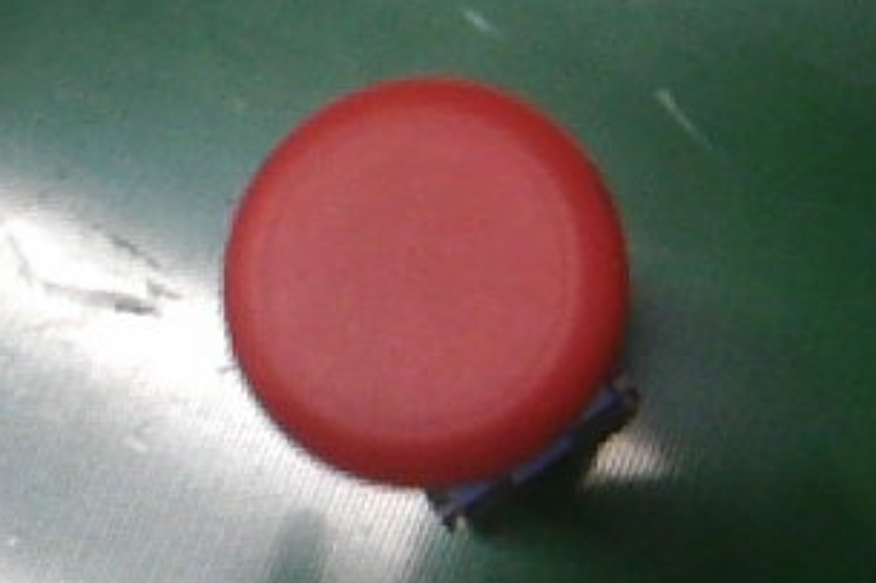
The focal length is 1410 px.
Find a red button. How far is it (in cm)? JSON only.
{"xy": [423, 265], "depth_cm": 11.6}
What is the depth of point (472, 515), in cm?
19.2
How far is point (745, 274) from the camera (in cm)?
19.9
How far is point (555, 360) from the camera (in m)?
0.113
